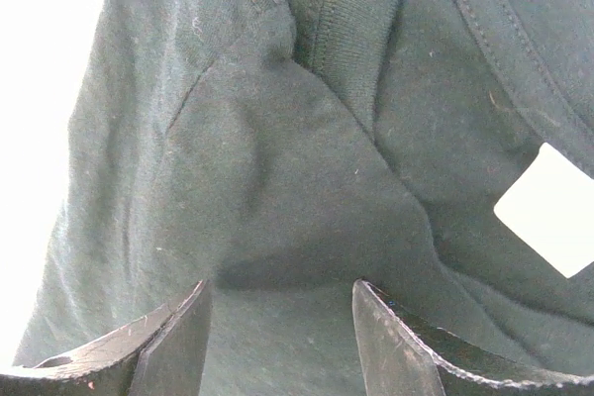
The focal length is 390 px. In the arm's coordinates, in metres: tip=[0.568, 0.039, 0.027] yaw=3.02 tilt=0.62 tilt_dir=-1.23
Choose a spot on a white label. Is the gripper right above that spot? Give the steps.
White label: at (549, 212)
Where the gripper would land: (286, 283)
Error right in the picture: about 0.086 m
Error up in the picture: about 0.035 m
Picture right, in the arm's axes = (cos(yaw), sin(yaw)) = (cos(3.02), sin(3.02)) = (-0.993, 0.121)
Picture up, in the arm's axes = (-sin(yaw), cos(yaw)) = (-0.121, -0.993)
Move = error right * picture right + error up * picture up = 0.086 * (-0.993, 0.121) + 0.035 * (-0.121, -0.993) = (-0.090, -0.024) m
Goal = tip + move = (0.568, 0.039) + (-0.090, -0.024) = (0.478, 0.015) m
Distance to move = sqrt((-0.090)^2 + (-0.024)^2) = 0.093 m
Lined up (within 0.02 m)? 0.093 >= 0.02, so no
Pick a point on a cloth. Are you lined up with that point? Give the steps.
Cloth: at (257, 148)
Where the gripper would land: (286, 283)
Error right in the picture: about -0.011 m
Error up in the picture: about 0.053 m
Picture right, in the arm's axes = (cos(yaw), sin(yaw)) = (cos(3.02), sin(3.02)) = (-0.993, 0.121)
Picture up, in the arm's axes = (-sin(yaw), cos(yaw)) = (-0.121, -0.993)
Move = error right * picture right + error up * picture up = -0.011 * (-0.993, 0.121) + 0.053 * (-0.121, -0.993) = (0.005, -0.054) m
Goal = tip + move = (0.568, 0.039) + (0.005, -0.054) = (0.573, -0.015) m
Distance to move = sqrt(0.005^2 + (-0.054)^2) = 0.054 m
Lined up (within 0.02 m)? 0.054 >= 0.02, so no
